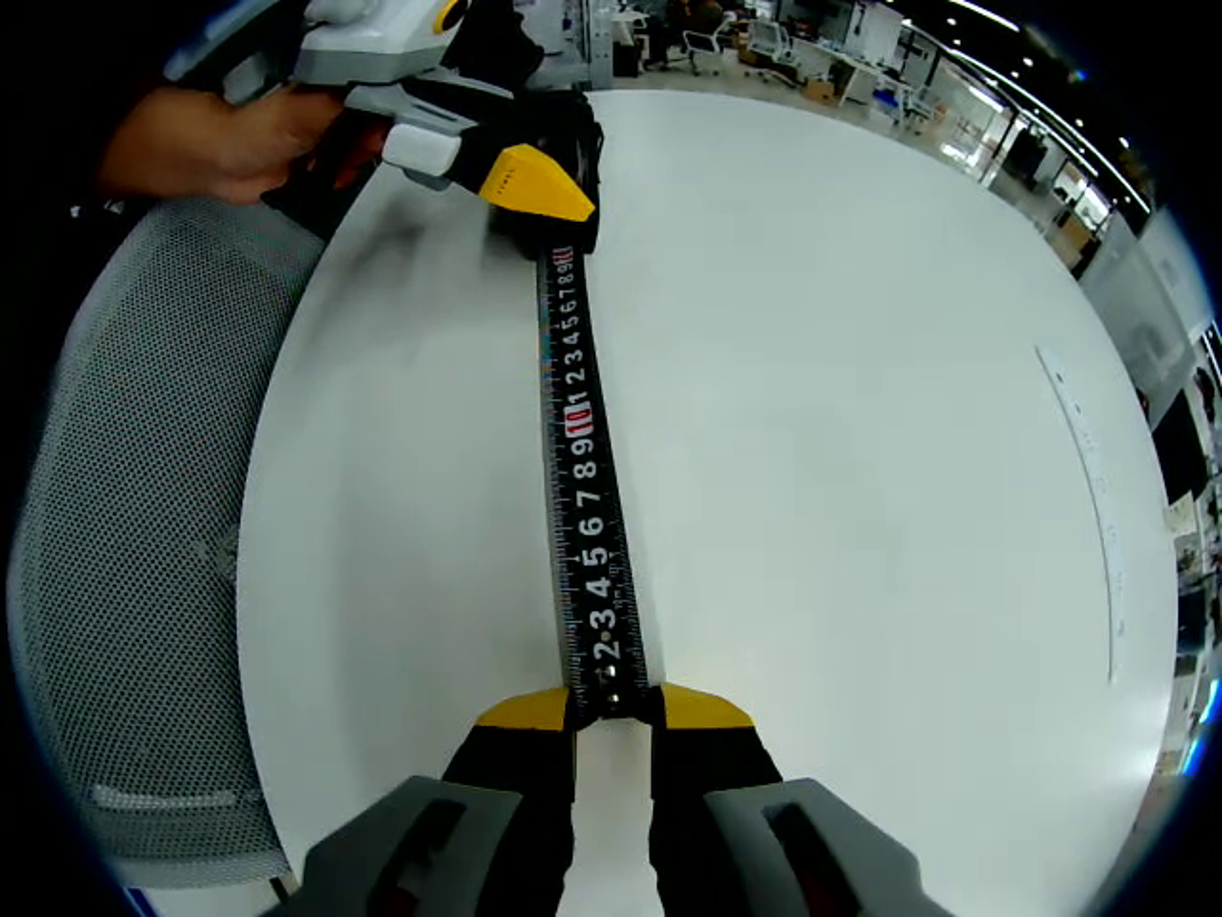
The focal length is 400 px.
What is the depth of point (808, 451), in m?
0.149
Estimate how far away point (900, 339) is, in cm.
16.7
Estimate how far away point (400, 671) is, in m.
0.127
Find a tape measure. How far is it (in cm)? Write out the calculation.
Location: (592, 568)
Edges: (549, 487), (616, 478)
Size in pixels = √((616 − 549)² + (487 − 478)²) = 68 px
Actual size ≈ 2.2 cm
Depth = focal length × actual size ÷ size in pixels = 400 × 2.2 ÷ 68 = 12.9 cm
